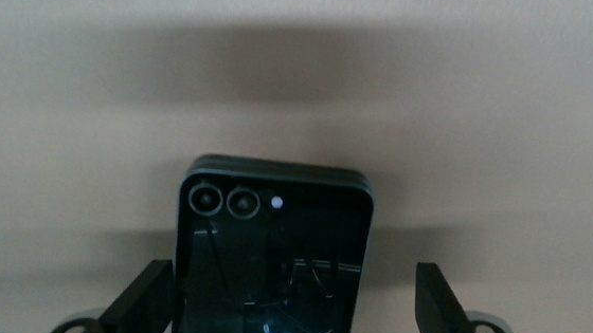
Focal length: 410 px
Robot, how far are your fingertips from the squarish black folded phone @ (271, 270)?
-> 1.7 centimetres.
